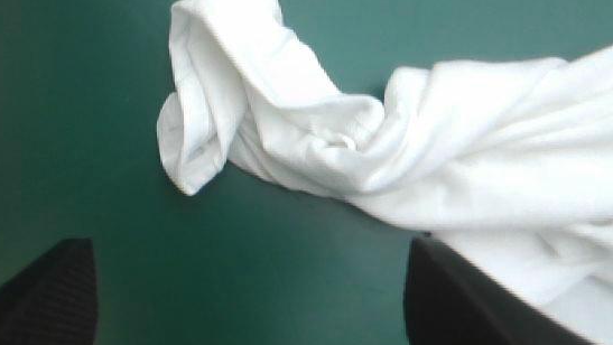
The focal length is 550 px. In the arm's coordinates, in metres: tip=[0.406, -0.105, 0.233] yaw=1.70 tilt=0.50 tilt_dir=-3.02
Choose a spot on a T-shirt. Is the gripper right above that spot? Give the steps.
T-shirt: at (400, 149)
Spot straight below the gripper: (253, 237)
Offset right in the image ≈ 0.071 m
Offset up in the image ≈ 0.039 m
Image right, in the arm's axes = (cos(yaw), sin(yaw)) = (cos(1.70), sin(1.70)) = (-0.129, 0.992)
Image up, in the arm's axes = (-sin(yaw), cos(yaw)) = (-0.992, -0.129)
Move = offset right · image right + offset up · image up = 0.071 · (-0.129, 0.992) + 0.039 · (-0.992, -0.129) = (-0.048, 0.065) m
Target = tip + move = (0.406, -0.105) + (-0.048, 0.065) = (0.358, -0.040) m
Distance to move = √((-0.048)² + 0.065²) = 0.081 m
Lined up (within 0.02 m)? 0.081 ≥ 0.02, so no
